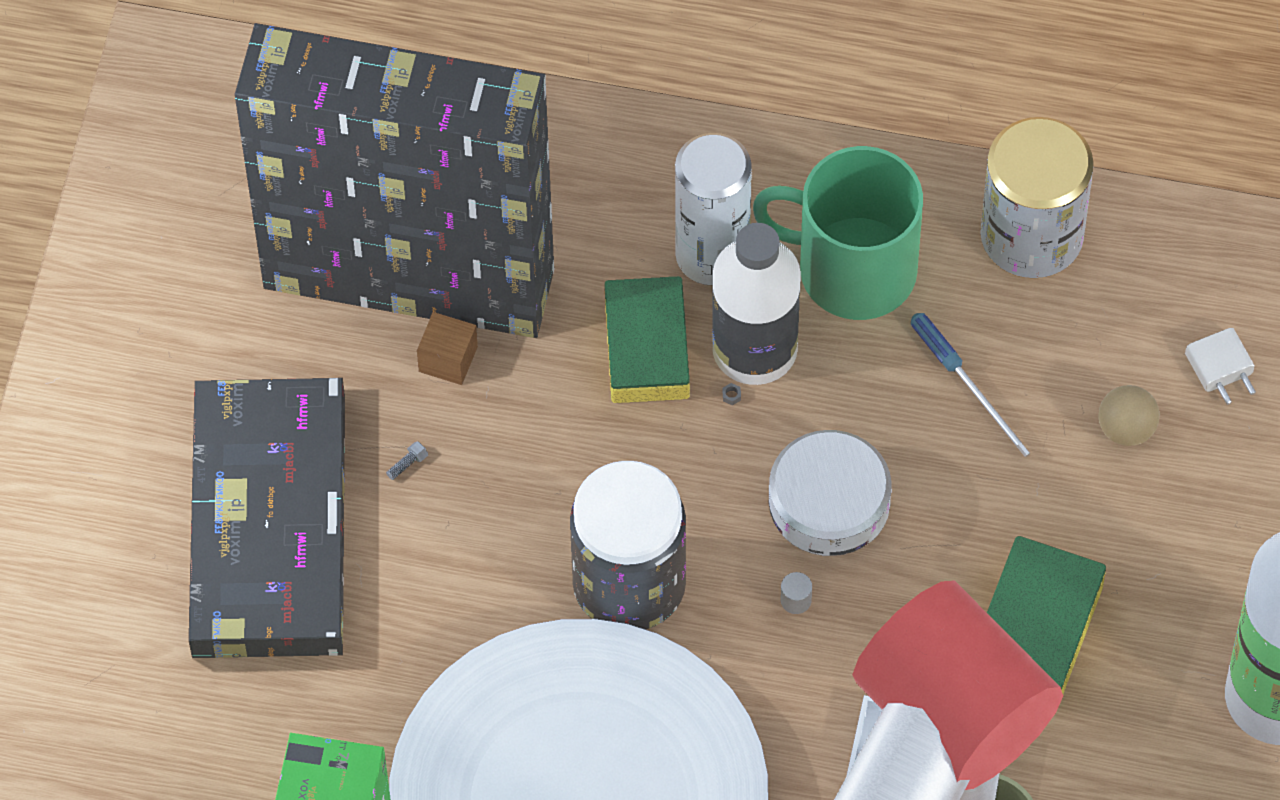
1. Is the mug at x=855, y=231 out past 5 m from the camera? (Y/N)
N
2. depth from camera for the can at x=709, y=201
Give it in m.
3.66
3. In this picture, how far from the camera is the box at x=267, y=518 (m)?
3.65
4. nearer the camera? the surface at x=470, y=761 or the surface at x=1095, y=110
surface at x=470, y=761
5. does the bolt at x=409, y=459 sit further than 5 m away from the lens
(Y/N)
N
6. In the actual world, the box at x=267, y=518 is how far from the surface at x=1248, y=341 (m)?
0.71
7. Which is closer: the surface at x=614, y=791, the surface at x=391, y=31?
surface at x=614, y=791
